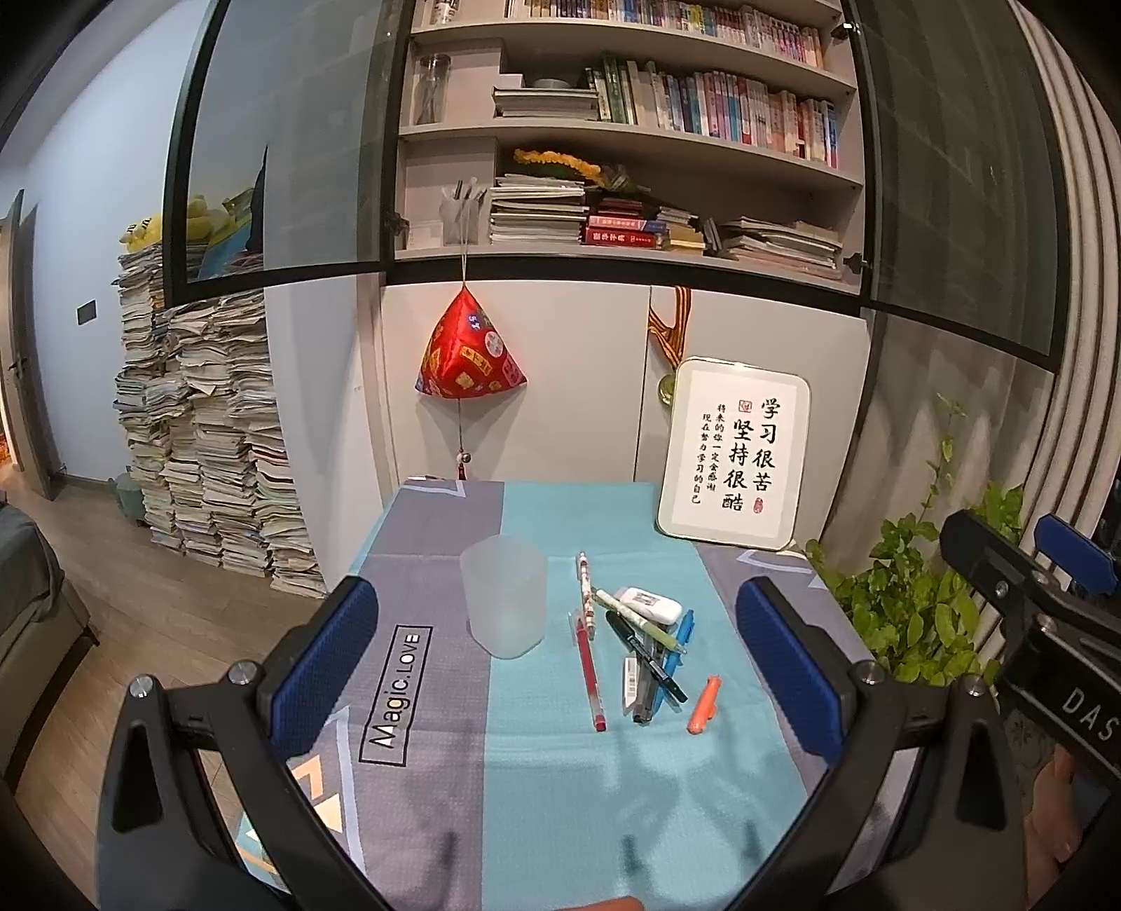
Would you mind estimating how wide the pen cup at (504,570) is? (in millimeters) roughly 70 millimeters
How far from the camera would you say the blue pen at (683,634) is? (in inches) roughly 15.5 inches
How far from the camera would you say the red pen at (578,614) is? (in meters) roughly 0.428 meters
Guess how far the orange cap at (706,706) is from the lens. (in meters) roughly 0.306 meters
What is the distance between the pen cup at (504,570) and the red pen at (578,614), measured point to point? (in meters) roughly 0.101 meters
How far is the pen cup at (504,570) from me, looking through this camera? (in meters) roughly 0.385 meters
